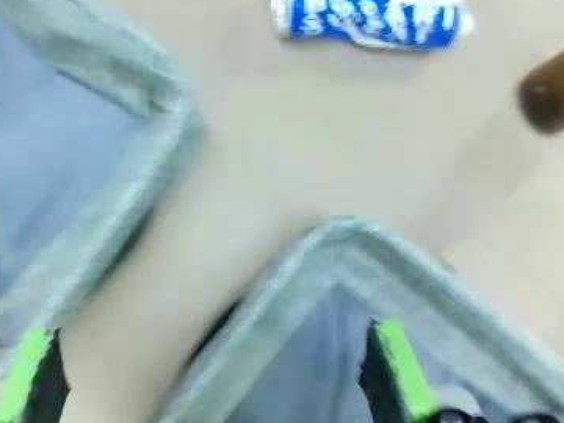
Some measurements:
Tell me how far into the scene the point at (420, 409) sits, measured from the camera. [cm] No need to be exact. 11
Can you tell how far the can @ (372, 5) is from the camera, in cm? No need to be exact. 36
Is the distance from the camera to the point at (560, 25) greater than the distance to the point at (30, 113)? (Y/N) Y
